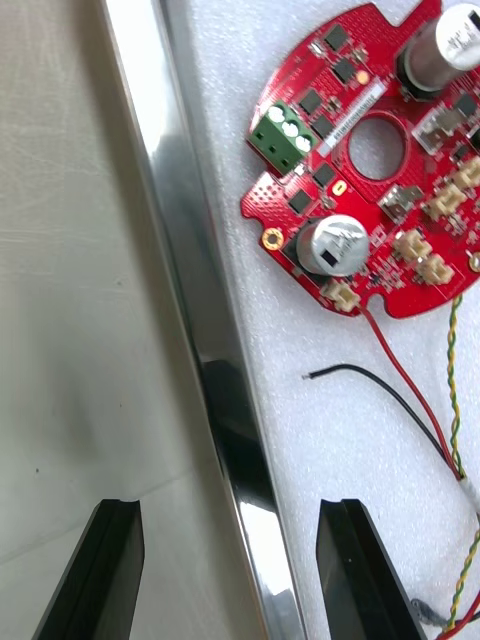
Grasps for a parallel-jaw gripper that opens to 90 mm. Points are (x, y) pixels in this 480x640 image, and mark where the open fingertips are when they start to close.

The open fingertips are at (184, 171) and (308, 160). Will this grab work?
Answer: No

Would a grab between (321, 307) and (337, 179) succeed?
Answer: Yes

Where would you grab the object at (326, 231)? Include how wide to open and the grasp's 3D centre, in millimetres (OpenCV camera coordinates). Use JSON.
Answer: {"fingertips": [[323, 306], [325, 179]], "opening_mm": 40, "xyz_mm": [30, -24, 127]}

